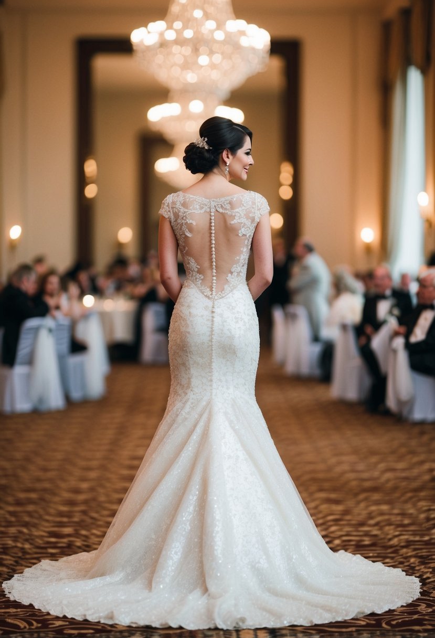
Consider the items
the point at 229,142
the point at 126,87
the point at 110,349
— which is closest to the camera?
the point at 229,142

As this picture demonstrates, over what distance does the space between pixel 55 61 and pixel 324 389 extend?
7.56 m

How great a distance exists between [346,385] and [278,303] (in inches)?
245

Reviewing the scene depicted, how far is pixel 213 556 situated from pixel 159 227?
123 cm

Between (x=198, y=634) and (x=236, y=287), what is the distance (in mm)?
1234

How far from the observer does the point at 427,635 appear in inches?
104

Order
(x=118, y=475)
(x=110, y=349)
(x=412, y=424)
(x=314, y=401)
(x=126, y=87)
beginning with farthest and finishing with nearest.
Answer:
(x=126, y=87) > (x=110, y=349) > (x=314, y=401) > (x=412, y=424) > (x=118, y=475)

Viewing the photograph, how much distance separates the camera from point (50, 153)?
13.8m

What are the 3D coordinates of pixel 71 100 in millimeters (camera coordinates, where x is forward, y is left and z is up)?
(13734, 2371, 3552)

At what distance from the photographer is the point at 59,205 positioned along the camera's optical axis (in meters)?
13.8

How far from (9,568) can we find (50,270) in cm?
560

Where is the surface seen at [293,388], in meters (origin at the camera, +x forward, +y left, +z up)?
(9.45, -0.85, -0.78)

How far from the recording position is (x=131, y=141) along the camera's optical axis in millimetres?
19516

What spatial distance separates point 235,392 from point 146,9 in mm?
11719

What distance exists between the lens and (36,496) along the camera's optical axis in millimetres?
4691

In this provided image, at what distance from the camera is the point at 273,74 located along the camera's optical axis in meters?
17.4

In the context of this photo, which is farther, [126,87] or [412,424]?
[126,87]

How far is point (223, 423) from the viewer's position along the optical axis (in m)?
3.10

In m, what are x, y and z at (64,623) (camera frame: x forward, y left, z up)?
(2.78, 0.50, -1.00)

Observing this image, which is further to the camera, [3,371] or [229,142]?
[3,371]

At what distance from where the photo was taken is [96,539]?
3.79 m

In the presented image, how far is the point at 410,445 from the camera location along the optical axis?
6156mm

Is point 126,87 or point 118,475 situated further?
point 126,87
